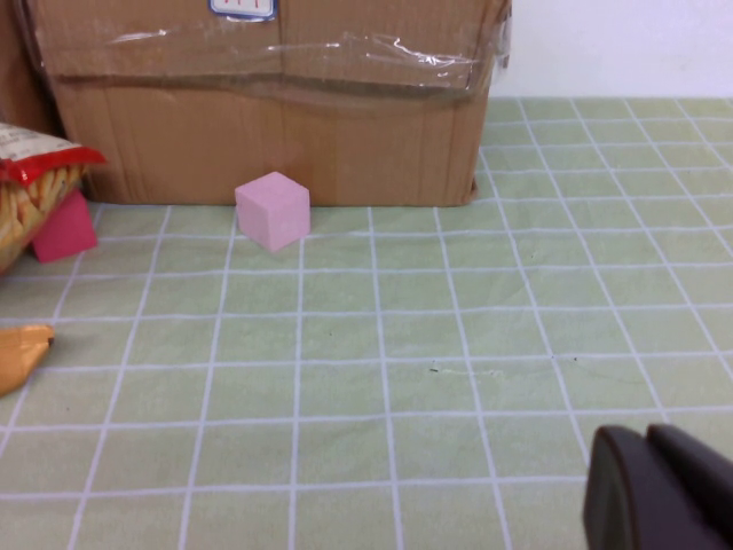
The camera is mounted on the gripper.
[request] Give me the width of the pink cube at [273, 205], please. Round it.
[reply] Approx. 0.05 m
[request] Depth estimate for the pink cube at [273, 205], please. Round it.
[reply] Approx. 0.46 m
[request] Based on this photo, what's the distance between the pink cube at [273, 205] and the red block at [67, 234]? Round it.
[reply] Approx. 0.13 m
